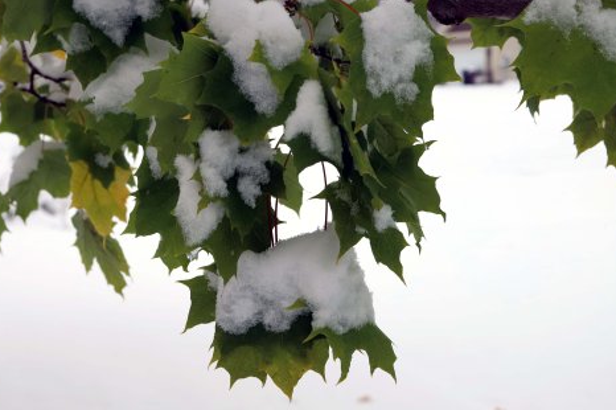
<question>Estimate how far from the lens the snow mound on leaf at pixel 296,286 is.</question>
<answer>About 92.9 cm.</answer>
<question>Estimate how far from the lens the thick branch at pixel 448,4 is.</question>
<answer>About 114.1 cm.</answer>
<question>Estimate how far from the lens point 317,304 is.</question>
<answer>About 92.2 cm.</answer>
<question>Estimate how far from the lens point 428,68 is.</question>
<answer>About 90.2 cm.</answer>
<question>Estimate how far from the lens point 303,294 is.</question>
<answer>About 92.6 cm.</answer>
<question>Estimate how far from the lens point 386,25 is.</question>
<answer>About 90.1 cm.</answer>
